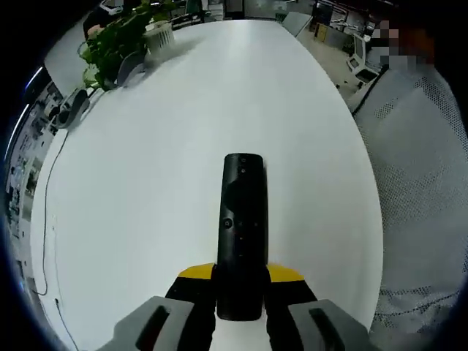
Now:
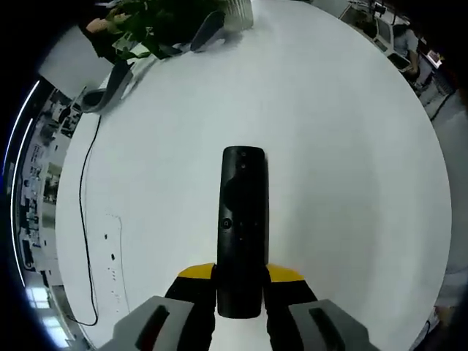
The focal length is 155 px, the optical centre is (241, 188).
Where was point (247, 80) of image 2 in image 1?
[127, 113]
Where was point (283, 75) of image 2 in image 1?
[147, 104]
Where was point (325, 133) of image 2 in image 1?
[141, 148]
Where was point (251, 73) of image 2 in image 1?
[132, 106]
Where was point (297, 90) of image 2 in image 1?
[146, 116]
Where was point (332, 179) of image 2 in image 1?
[129, 184]
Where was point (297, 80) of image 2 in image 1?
[153, 107]
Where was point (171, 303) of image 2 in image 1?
on the gripper
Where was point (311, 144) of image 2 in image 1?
[128, 158]
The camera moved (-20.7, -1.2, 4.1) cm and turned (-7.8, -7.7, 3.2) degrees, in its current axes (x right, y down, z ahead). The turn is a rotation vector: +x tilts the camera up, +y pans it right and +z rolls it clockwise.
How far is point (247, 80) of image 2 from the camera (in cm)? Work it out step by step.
In image 1: (127, 113)
Lens distortion: too large to triangulate
Estimated depth ≈ 17.5 cm
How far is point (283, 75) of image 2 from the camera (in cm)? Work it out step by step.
In image 1: (147, 104)
Lens distortion: too large to triangulate
Estimated depth ≈ 16.9 cm
